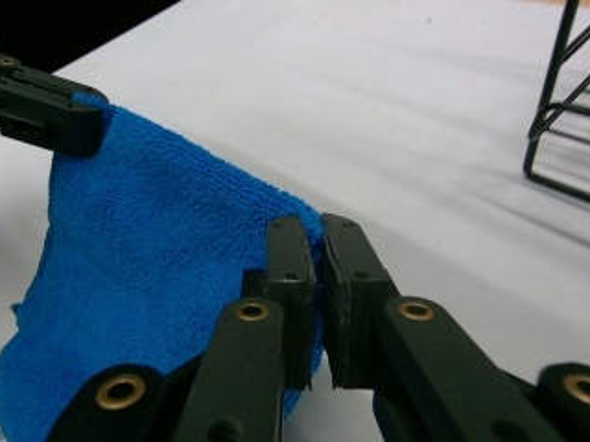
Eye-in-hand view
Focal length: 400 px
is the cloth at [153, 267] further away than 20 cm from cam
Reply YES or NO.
NO
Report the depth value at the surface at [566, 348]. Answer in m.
Its depth is about 0.160 m.
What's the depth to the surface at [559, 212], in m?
Close to 0.200 m.
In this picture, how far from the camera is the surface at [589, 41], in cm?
28.1 cm, roughly.
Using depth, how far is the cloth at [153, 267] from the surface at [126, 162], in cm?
4.6 cm
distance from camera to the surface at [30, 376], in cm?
Looks like 16.2 cm.
